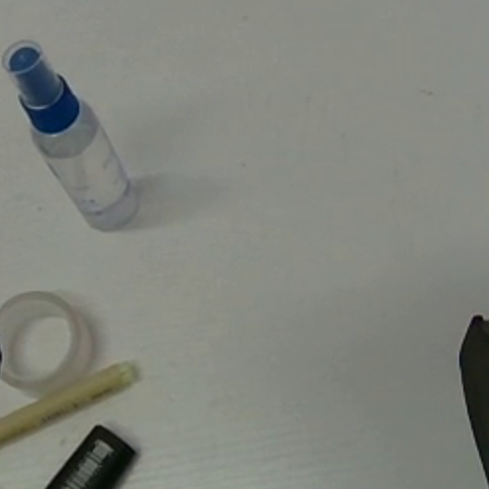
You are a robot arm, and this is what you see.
If the image centre were the origin and the x-axis pointed left, would the blue-capped bottle at (78, 147)'s x value be positive or negative?
positive

For someone facing the lens head-on, which arm, right or left, could reach the blue-capped bottle at (78, 147) without crossing their body?
right

In a y-up frame laid over the photo, is the y component of the offset vector from the pale pen at (56, 402) toward the blue-capped bottle at (78, 147) positive or negative?
positive

